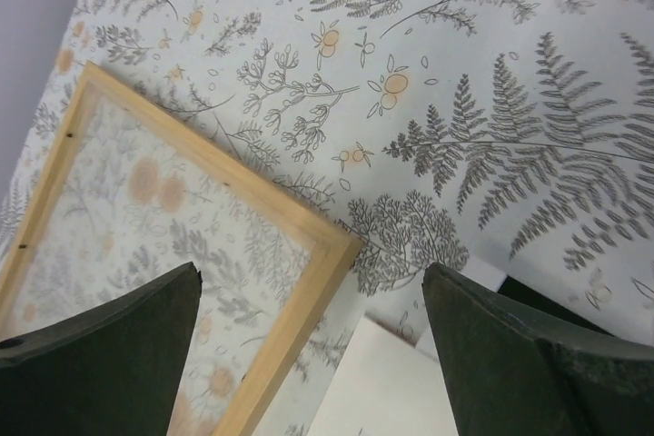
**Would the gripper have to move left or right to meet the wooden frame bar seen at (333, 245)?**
right

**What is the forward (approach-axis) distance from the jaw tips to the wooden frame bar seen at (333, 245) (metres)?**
0.041 m

